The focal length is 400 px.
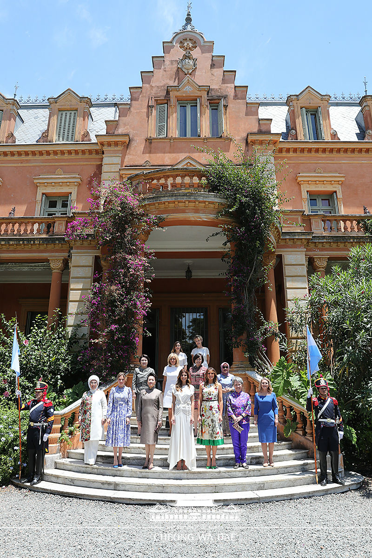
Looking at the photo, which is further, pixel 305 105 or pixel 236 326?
pixel 305 105

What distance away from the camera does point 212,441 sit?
6.61m

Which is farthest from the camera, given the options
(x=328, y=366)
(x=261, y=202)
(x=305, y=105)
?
(x=305, y=105)

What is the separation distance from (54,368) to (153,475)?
17.7ft

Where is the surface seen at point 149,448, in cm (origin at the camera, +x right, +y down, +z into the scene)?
(-61, 281, 668)

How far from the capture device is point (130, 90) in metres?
16.2

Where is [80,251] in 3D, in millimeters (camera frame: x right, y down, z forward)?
(-3432, -898, 13055)

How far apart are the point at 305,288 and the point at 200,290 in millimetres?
4554

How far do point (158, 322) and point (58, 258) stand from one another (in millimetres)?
4465

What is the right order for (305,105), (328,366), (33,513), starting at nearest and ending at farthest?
(33,513)
(328,366)
(305,105)

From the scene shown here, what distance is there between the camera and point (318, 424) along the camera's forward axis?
6.67 meters

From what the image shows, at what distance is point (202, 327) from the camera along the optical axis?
15.7 metres

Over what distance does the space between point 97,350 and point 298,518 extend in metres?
6.43

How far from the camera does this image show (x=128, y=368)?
9.88 metres

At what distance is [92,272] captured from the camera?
1288cm

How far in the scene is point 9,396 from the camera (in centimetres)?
958

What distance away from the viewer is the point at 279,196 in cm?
1143

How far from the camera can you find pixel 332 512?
532 centimetres

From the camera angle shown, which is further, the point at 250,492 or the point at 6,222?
the point at 6,222

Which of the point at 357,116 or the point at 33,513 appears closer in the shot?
the point at 33,513

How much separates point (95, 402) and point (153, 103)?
12721mm

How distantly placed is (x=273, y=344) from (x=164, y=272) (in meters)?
5.33

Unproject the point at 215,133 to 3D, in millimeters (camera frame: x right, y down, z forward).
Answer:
(1188, -5776, 15945)
